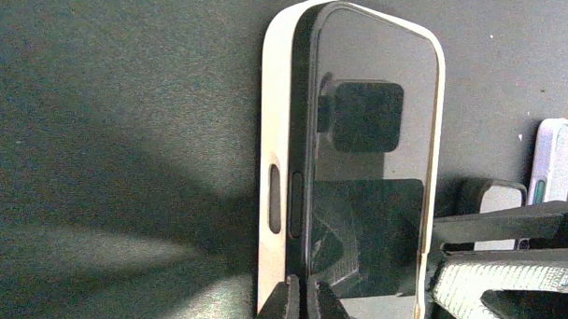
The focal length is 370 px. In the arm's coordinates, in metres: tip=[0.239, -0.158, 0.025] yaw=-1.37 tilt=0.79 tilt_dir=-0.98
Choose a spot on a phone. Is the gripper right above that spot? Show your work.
Phone: at (374, 162)
Going straight down, the gripper lands at: (266, 281)
Gap right in the image: about 0.030 m
Gap up in the image: about 0.033 m
Image right, in the arm's axes = (cos(yaw), sin(yaw)) = (cos(-1.37), sin(-1.37)) = (0.199, -0.980)
Image up, in the arm's axes = (-sin(yaw), cos(yaw)) = (0.980, 0.199)
Move = gap right * image right + gap up * image up = 0.030 * (0.199, -0.980) + 0.033 * (0.980, 0.199) = (0.038, -0.023) m
Goal = tip + move = (0.239, -0.158) + (0.038, -0.023) = (0.277, -0.181) m
Distance to move = sqrt(0.038^2 + (-0.023)^2) = 0.044 m
Lined up (within 0.02 m)? 0.044 >= 0.02, so no
